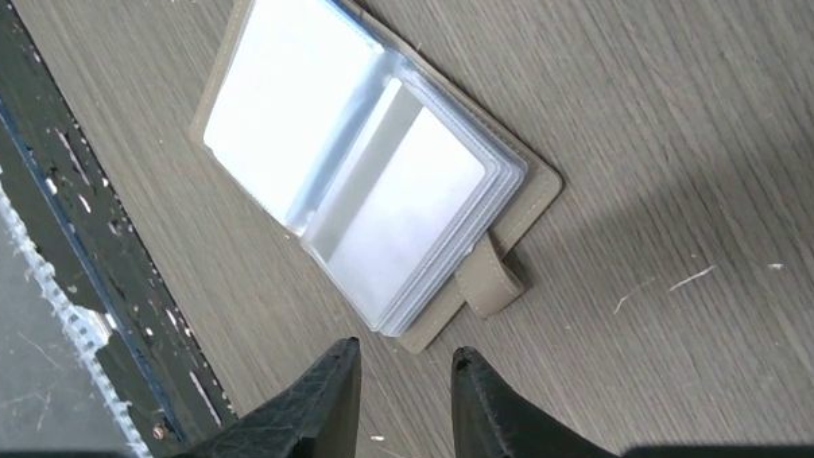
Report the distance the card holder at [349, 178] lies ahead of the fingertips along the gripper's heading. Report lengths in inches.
4.2 inches

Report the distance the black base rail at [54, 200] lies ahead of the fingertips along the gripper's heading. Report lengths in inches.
8.0 inches

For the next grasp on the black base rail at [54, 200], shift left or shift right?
left

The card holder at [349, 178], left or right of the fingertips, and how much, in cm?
left 2.4 centimetres

